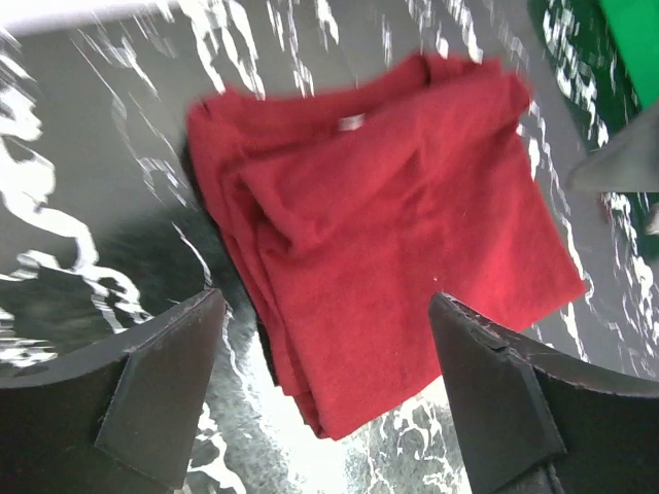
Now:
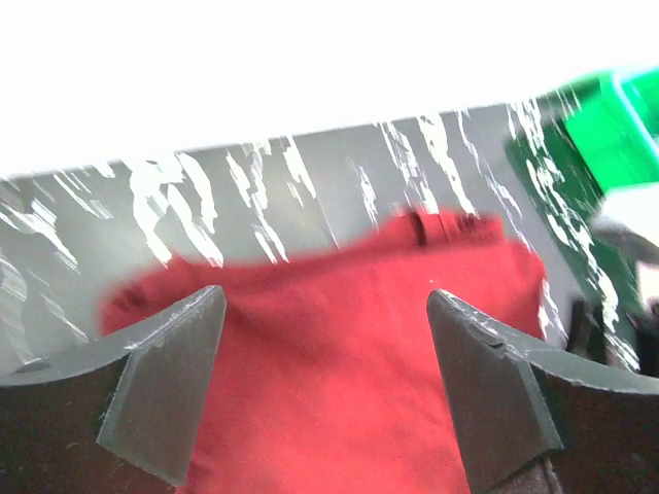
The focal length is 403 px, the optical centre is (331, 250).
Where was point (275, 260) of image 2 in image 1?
[305, 95]
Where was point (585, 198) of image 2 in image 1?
[598, 51]
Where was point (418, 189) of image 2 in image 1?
[432, 37]
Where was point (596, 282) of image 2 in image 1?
[595, 134]
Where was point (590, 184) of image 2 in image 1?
[607, 39]
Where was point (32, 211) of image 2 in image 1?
[123, 46]
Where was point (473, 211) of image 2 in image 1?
[481, 60]
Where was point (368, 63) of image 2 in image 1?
out of view
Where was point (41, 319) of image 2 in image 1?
[140, 131]
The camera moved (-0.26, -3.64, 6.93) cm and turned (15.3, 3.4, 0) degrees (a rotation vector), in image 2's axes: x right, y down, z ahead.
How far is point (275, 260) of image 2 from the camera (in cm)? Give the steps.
Same point in image 1: (305, 95)
Lens distortion: small
Without the rotation = (305, 95) rotated by (-15.3, -3.4, 0) degrees = (283, 209)
Disparity in y = 209 - 260 = -51 px
Pixels from centre = 209 - 250 = -41 px
Depth = (focal length * move down - pixels from centre * move ahead) / disparity = (403 * (-3.64) - (-41) * 6.93) / (-51) = (-1466.92 - (-284.13)) / (-51) = -1182.79 / (-51) = 23.2 cm
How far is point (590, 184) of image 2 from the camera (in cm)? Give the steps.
Same point in image 1: (607, 39)
Lens distortion: small
Without the rotation = (607, 39) rotated by (-15.3, -3.4, 0) degrees = (550, 167)
Disparity in x = 550 - 590 = -40 px
Pixels from centre = 550 - 331 = 219 px
Depth = (focal length * move right - pixels from centre * move ahead) / disparity = (403 * (-0.26) - 219 * 6.93) / (-40) = (-104.78 - 1517.67) / (-40) = -1622.45 / (-40) = 40.6 cm
